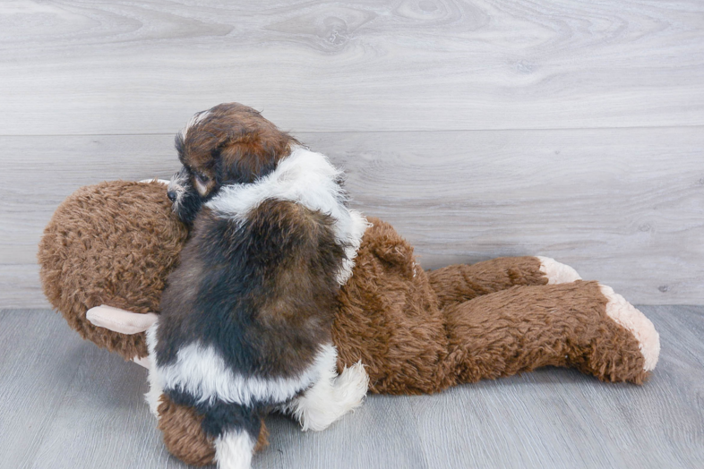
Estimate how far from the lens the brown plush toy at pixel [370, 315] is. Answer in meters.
Roughly 0.591 m

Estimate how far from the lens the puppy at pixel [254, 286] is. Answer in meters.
Roughly 0.506 m

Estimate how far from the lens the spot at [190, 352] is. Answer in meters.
Roughly 0.514 m

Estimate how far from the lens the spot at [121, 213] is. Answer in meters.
Roughly 0.563 m

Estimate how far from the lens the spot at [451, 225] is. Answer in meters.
Roughly 0.682 m

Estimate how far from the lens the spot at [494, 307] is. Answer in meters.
Roughly 0.607 m

